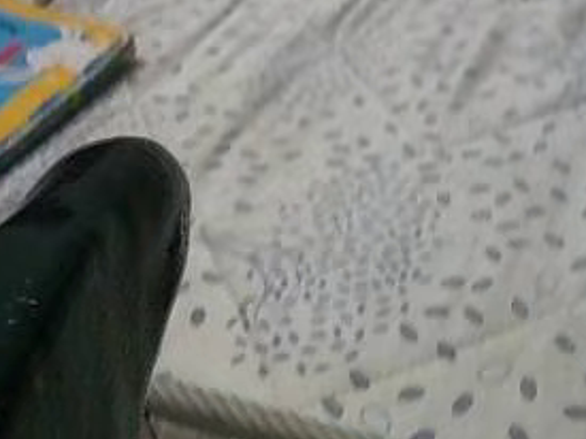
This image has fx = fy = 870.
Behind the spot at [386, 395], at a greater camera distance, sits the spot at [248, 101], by 13 centimeters.
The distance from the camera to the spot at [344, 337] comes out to 29 centimeters.
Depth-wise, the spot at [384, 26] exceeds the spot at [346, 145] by 7 centimeters.
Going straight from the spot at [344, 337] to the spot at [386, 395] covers 3 centimeters.
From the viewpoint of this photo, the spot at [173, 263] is 10 centimeters away.
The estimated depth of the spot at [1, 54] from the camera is 42 centimeters.
